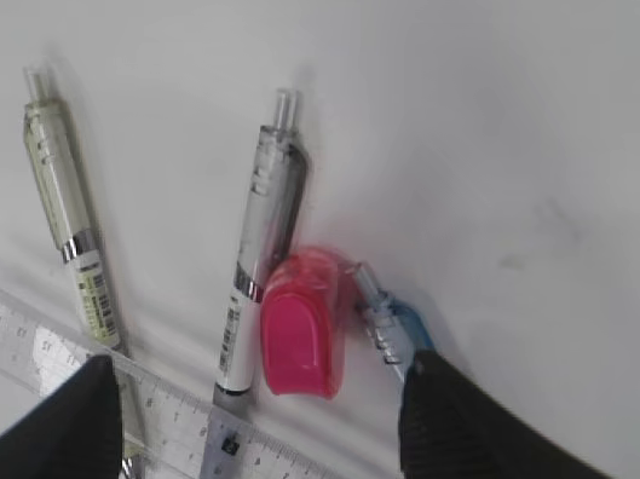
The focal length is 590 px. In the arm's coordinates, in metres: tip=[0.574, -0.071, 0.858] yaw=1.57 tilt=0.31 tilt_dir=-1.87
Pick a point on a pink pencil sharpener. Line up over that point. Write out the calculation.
Pink pencil sharpener: at (304, 324)
Spot straight below the gripper: (291, 305)
Gap right in the picture ≈ 0.004 m
Gap up in the picture ≈ -0.004 m
Picture right, in the arm's axes = (cos(yaw), sin(yaw)) = (cos(1.57), sin(1.57)) = (0.001, 1.000)
Picture up, in the arm's axes = (-sin(yaw), cos(yaw)) = (-1.000, 0.001)
Move = gap right * picture right + gap up * picture up = 0.004 * (0.001, 1.000) + (-0.004) * (-1.000, 0.001) = (0.004, 0.004) m
Goal = tip + move = (0.574, -0.071) + (0.004, 0.004) = (0.578, -0.067) m
Distance to move = sqrt(0.004^2 + 0.004^2) = 0.006 m
Lined up already (within 0.02 m)? 0.006 < 0.02, so yes
